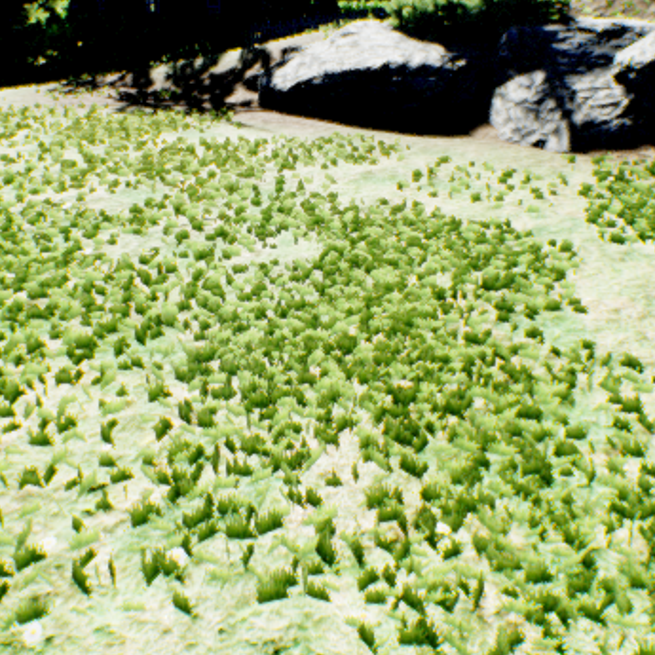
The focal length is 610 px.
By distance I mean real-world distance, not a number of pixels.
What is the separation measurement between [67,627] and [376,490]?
3.98 feet

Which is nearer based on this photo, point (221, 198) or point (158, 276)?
point (158, 276)

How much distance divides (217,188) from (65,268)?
2.06 meters

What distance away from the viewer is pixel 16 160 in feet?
22.3

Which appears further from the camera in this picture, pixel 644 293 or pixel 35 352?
pixel 644 293

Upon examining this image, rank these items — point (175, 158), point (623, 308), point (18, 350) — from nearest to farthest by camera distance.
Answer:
point (18, 350) → point (623, 308) → point (175, 158)

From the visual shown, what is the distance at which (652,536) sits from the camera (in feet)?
7.95

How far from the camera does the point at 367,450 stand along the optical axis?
9.00 ft

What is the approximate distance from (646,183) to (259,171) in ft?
13.3

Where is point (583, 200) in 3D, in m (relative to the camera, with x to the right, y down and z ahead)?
(2.43, -1.25, 5.92)

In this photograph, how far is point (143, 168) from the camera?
6.52 metres

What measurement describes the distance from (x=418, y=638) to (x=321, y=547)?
1.38 feet

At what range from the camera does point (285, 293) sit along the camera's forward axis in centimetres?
394

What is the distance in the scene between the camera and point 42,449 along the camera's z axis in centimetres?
272

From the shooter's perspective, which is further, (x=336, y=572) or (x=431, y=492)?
(x=431, y=492)

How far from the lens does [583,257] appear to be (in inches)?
186

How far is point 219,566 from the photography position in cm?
228

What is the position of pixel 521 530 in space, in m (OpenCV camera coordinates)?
(0.71, 0.73, 2.49)

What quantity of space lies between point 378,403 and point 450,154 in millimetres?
5112

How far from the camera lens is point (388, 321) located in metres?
3.69

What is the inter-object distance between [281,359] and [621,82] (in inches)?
265

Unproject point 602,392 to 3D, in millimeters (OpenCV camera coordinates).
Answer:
(1364, 292, 3266)

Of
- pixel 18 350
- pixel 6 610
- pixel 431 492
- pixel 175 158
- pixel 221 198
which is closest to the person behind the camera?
pixel 6 610
